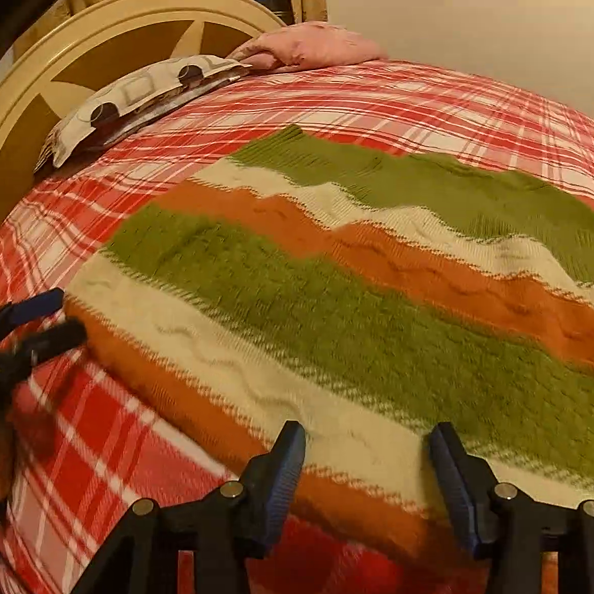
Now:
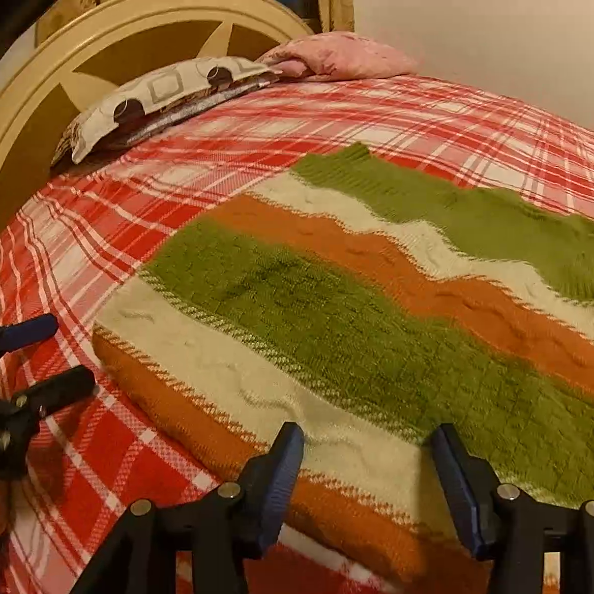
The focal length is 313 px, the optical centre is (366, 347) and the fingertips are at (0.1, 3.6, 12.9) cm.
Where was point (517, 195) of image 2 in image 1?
[453, 158]
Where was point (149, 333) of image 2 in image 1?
[106, 295]
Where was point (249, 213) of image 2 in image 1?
[185, 194]
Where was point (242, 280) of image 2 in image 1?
[174, 247]
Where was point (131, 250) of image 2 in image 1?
[101, 237]
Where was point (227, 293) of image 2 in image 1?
[163, 258]
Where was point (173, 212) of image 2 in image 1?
[137, 203]
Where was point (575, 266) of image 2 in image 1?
[494, 213]
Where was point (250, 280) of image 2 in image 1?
[180, 246]
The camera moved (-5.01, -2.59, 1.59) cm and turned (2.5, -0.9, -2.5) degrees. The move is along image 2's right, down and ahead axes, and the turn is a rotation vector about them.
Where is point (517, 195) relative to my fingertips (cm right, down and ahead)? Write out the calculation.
Same point in image 1: (453, 158)
Lens distortion: too large to triangulate
Depth by eye ≈ 25.5 cm
Right of the camera ≈ 14.8 cm
Down from the camera ≈ -14.9 cm
Offset = (right, down, depth) - fingertips = (14.8, -14.9, 25.5) - (0.1, 3.6, 12.9) = (14.7, -18.5, 12.6) cm
Between the fingers? no
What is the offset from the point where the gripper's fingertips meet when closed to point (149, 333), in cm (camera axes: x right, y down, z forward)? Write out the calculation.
Same point in image 1: (106, 295)
Lens distortion: too large to triangulate
Depth by eye ≈ 13.1 cm
Right of the camera ≈ -11.0 cm
Down from the camera ≈ -0.7 cm
Offset = (right, down, depth) - fingertips = (-11.0, -0.7, 13.1) - (0.1, 3.6, 12.9) = (-11.1, -4.3, 0.2) cm
Between the fingers? no
